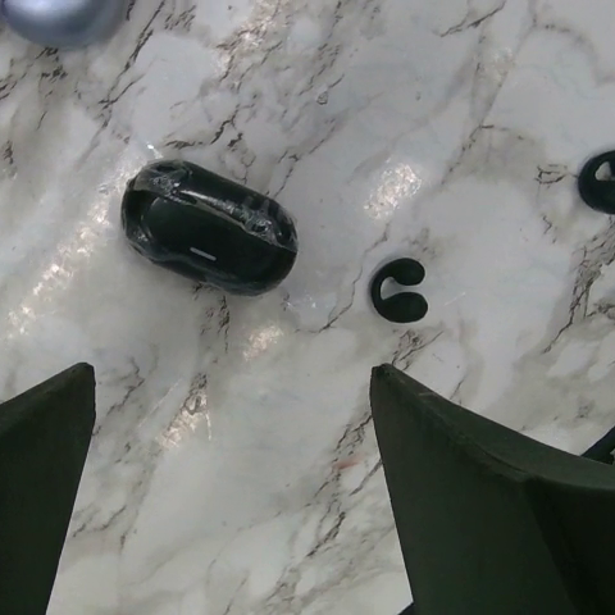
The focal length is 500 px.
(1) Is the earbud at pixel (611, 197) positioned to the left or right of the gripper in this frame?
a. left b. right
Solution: b
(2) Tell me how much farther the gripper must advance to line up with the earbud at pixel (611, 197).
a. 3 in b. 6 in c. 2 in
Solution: a
